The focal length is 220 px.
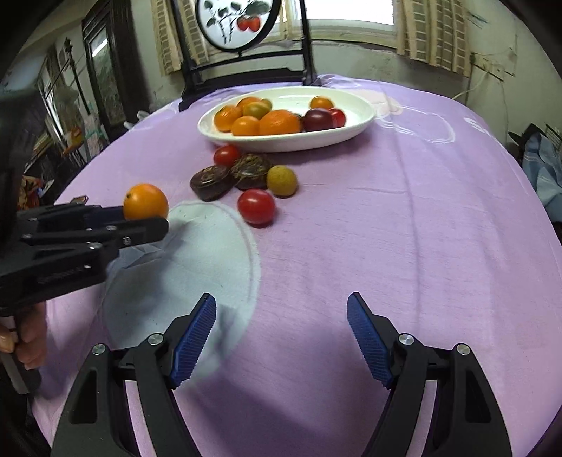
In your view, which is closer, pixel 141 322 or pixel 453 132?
pixel 141 322

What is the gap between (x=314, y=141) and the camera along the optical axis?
0.199 meters

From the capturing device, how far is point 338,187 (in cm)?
19.1

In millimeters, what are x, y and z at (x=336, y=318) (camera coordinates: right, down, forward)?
(32, 46, 119)

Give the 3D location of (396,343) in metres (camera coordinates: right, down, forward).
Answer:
(0.044, 0.040, 0.068)

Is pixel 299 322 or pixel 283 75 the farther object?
pixel 283 75

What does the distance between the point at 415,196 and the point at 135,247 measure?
269 millimetres

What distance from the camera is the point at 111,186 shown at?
0.866 feet

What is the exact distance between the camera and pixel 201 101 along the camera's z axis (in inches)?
18.65

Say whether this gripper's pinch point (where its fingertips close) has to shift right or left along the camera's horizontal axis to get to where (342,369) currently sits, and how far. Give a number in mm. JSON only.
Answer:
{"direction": "right", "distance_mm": 32}

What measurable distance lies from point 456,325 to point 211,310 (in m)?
0.152

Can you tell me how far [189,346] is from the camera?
0.077 meters

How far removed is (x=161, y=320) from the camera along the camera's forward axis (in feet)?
0.421

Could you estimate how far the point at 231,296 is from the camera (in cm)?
13.7

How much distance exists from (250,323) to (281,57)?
3.926ft

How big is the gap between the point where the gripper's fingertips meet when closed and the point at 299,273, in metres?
0.022

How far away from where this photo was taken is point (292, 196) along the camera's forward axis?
0.626 feet

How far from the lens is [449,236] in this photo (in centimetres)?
14.0

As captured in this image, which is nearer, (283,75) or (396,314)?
(396,314)

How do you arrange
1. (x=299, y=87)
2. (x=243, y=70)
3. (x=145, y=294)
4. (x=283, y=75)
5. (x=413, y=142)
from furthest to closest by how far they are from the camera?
(x=243, y=70), (x=283, y=75), (x=299, y=87), (x=413, y=142), (x=145, y=294)

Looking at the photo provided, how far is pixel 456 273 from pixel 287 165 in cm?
19.0

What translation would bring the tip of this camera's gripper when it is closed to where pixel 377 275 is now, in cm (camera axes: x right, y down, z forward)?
(6.2, -1.3, 0.3)

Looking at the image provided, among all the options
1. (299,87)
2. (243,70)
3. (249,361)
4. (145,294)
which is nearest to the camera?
(249,361)

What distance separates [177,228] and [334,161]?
6.80 inches

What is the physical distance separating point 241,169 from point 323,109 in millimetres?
123

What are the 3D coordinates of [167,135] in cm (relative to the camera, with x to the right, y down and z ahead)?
(-22.2, -20.2, 34.3)

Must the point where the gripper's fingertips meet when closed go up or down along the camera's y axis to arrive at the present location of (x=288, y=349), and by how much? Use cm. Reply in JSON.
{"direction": "down", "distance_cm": 2.5}
